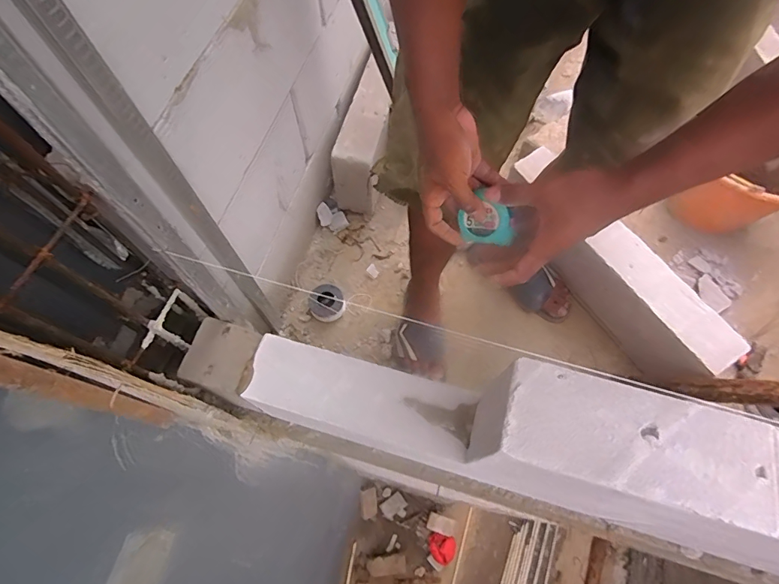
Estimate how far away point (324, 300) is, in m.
1.028
